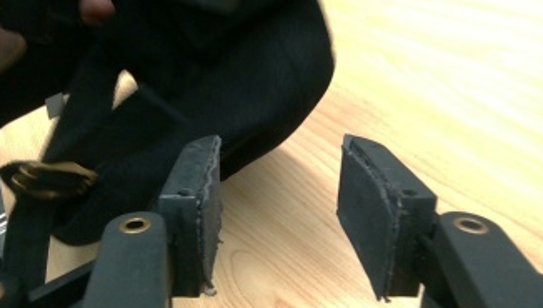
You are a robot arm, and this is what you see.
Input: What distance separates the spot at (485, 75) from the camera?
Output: 31.2 cm
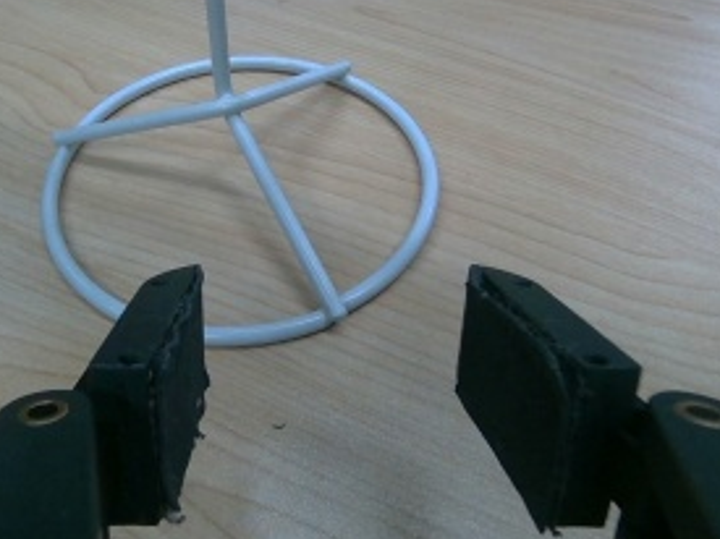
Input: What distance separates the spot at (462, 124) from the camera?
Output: 22.4 cm
